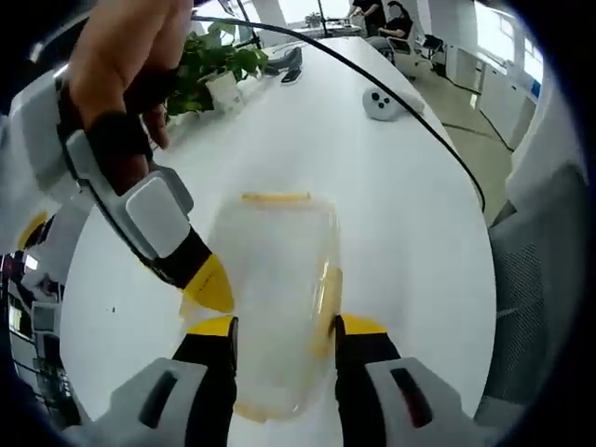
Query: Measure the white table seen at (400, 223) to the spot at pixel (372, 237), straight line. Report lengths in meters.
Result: 0.039 meters
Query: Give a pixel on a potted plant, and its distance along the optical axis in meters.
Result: (209, 70), 0.340 meters
